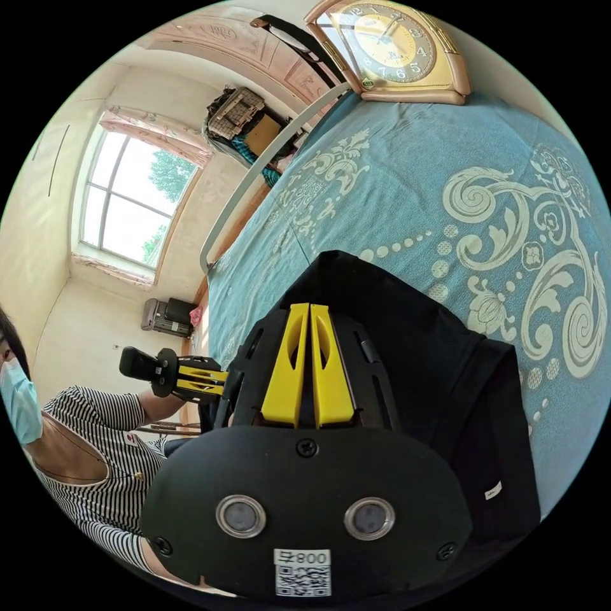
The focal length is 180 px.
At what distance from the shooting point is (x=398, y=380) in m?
0.154

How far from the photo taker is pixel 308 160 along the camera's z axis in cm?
42.5

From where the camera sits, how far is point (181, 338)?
3.520 m

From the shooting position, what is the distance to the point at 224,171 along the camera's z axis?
6.564 ft

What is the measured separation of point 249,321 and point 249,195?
2823 millimetres

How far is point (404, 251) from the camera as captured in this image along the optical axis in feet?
0.606

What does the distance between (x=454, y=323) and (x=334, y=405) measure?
0.142m

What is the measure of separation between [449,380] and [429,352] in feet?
0.105

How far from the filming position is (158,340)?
3164 mm

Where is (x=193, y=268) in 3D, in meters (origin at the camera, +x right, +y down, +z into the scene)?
(-2.204, -0.836, 3.050)

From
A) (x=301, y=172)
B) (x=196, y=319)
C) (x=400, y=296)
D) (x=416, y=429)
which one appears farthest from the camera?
(x=196, y=319)

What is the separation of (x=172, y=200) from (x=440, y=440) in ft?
12.069

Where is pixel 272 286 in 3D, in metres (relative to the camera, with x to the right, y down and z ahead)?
(-0.071, -0.052, 0.375)

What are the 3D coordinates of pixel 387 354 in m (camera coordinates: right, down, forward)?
(0.085, 0.045, 0.169)

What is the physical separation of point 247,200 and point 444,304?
10.213ft

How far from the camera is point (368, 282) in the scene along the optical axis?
198 millimetres

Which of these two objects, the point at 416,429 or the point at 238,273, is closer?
the point at 416,429

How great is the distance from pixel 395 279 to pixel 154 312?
447.3 cm

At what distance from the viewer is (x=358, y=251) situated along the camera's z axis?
0.235 meters

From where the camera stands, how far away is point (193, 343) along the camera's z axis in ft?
10.740

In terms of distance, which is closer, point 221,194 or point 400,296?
point 400,296

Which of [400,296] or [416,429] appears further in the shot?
[400,296]

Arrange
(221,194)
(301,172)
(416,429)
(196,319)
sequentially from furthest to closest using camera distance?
1. (196,319)
2. (221,194)
3. (301,172)
4. (416,429)
